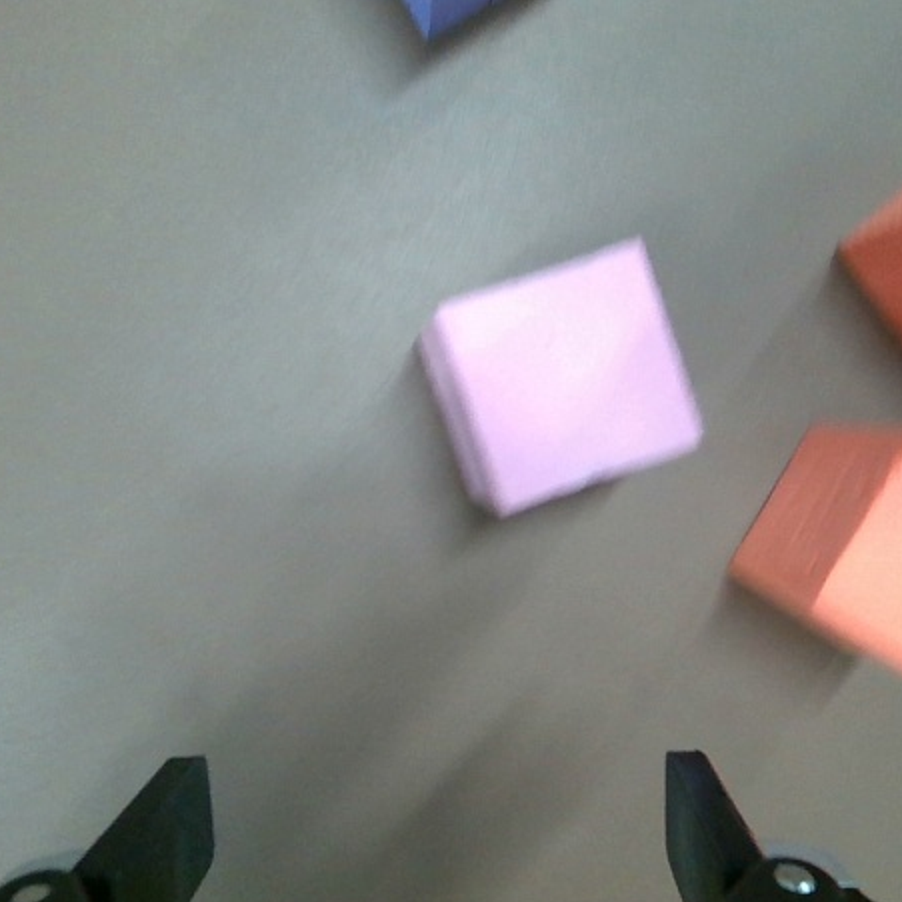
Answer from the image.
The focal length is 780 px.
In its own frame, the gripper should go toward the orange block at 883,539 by 13.4 cm right and 3.3 cm up.
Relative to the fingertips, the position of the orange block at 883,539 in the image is higher.
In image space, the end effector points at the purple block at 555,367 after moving up.
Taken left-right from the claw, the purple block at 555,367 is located 3.0 cm right.
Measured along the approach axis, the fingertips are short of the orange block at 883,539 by 7.8 cm.
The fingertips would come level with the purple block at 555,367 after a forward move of 6.3 cm.
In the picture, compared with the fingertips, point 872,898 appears lower.
